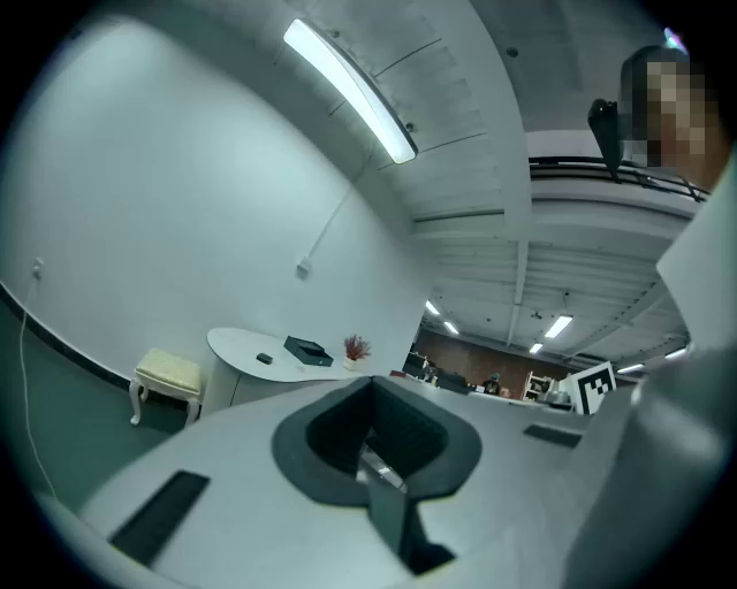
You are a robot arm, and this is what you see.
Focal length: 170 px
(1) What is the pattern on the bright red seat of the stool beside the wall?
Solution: The seat of the stool is not bright red; it is a pale yellowish or cream colour.
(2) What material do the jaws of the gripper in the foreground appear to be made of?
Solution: The jaws appear to be made of dark plastic or rubber.
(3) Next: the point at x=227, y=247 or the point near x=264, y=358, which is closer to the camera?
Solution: point near x=264, y=358
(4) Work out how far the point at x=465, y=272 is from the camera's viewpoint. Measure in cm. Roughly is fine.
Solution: 274
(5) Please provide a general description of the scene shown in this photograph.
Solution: The photograph is a wide, fisheye view of a large indoor room with a pale wall, a high ceiling and long bright lights. A dark gripper is in the foreground above a light-coloured table, and a second table with a few items on it stands by the wall. A person, whose face is pixelated, is partly visible at the right edge.
